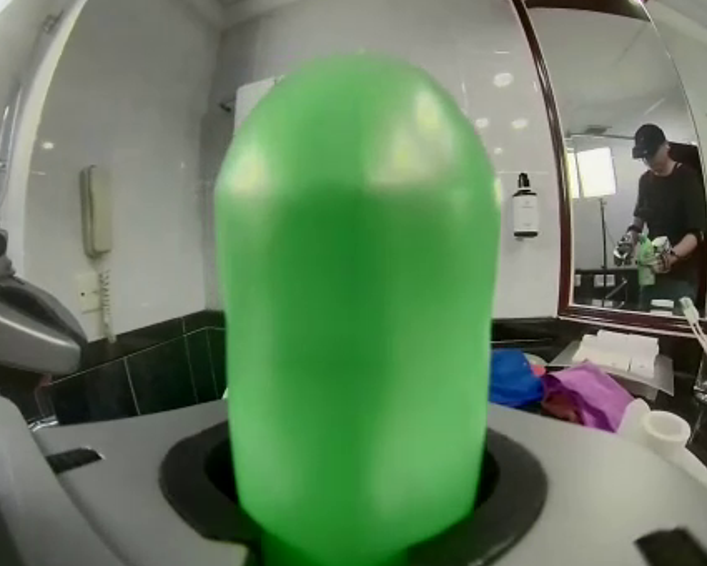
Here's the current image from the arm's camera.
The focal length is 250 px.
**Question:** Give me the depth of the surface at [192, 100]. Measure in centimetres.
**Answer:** roughly 69.2 cm

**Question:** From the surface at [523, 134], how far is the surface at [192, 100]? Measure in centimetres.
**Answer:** roughly 111.8 cm

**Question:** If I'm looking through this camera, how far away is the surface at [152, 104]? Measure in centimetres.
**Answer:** roughly 54.5 cm

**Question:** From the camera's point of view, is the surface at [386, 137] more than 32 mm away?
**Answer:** yes

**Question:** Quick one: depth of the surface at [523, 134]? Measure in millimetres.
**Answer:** roughly 555 mm

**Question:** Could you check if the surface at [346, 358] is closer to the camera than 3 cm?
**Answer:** no

